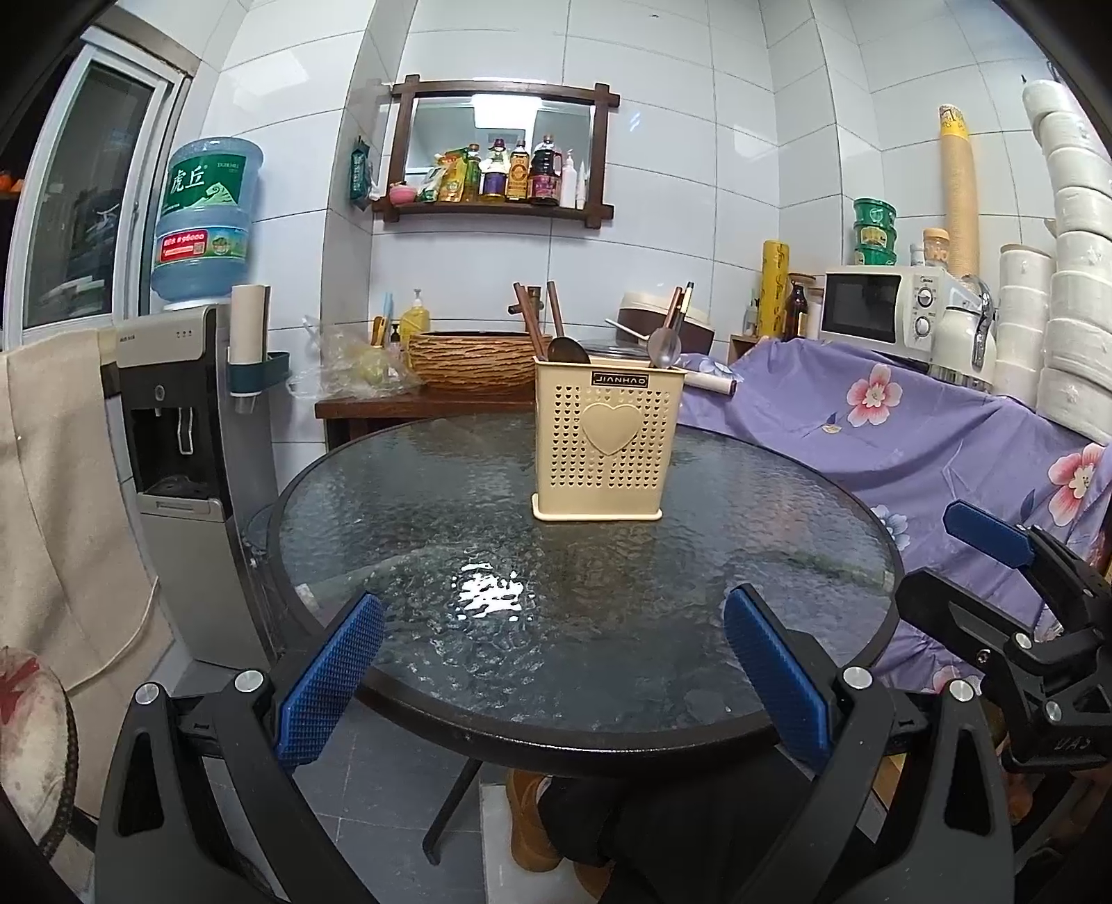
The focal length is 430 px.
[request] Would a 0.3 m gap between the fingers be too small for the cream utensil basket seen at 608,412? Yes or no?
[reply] No
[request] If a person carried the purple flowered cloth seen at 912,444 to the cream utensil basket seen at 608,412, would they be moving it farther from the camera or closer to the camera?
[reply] Closer
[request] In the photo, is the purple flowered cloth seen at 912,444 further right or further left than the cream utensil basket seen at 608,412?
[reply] Right
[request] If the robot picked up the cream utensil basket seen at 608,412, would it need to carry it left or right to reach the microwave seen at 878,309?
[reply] Right
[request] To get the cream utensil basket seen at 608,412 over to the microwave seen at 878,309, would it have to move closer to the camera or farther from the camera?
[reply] Farther
